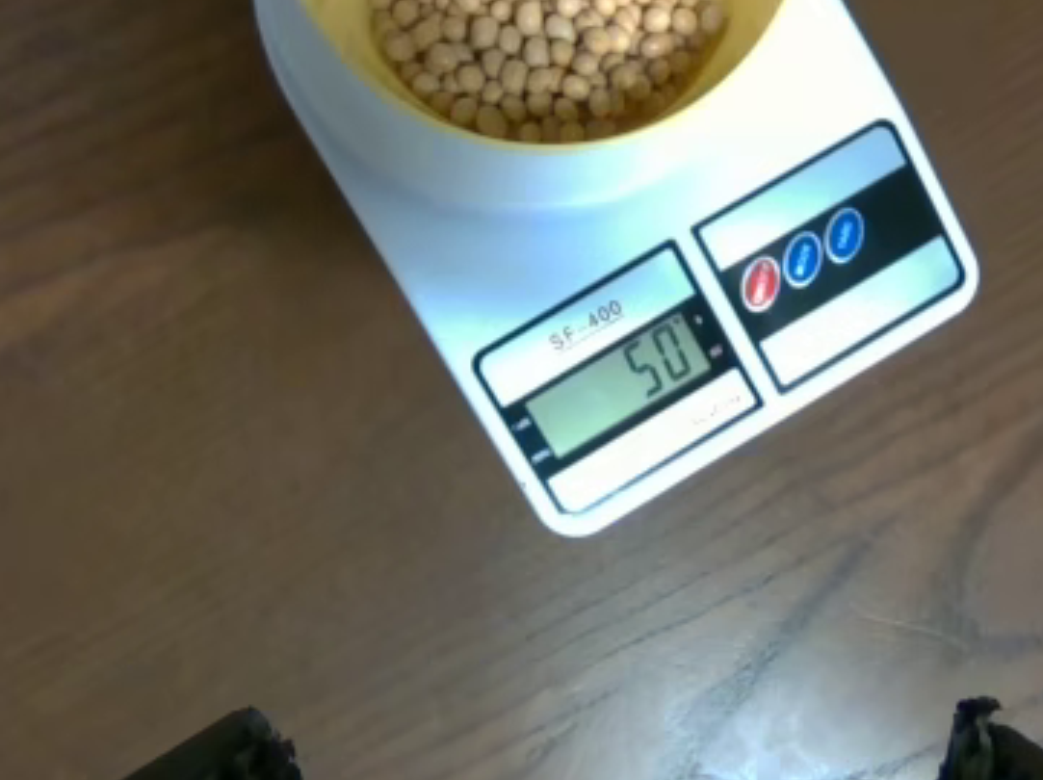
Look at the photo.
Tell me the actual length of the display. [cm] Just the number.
5.2

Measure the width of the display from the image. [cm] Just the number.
2.0

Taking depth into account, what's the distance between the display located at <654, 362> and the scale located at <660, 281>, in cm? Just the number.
2.3

